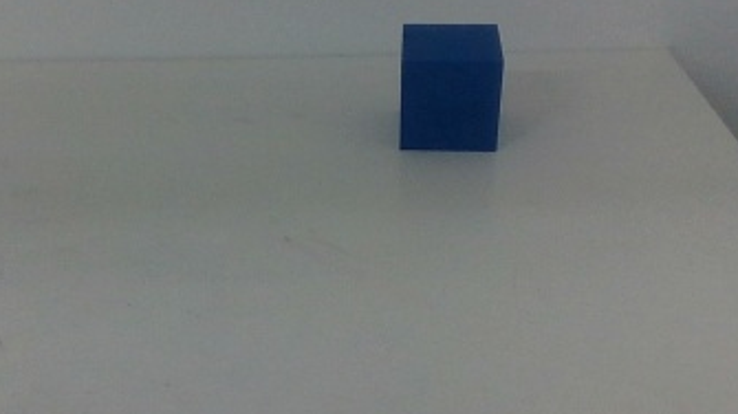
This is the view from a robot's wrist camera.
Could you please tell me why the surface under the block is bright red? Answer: It's actually a pale, whitish-grey surface.
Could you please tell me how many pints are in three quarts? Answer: Six pints.
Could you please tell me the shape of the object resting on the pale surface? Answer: It's a cube.
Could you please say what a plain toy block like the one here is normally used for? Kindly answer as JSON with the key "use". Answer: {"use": "stacking and building"}
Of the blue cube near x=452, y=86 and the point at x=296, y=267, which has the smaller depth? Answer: the point at x=296, y=267
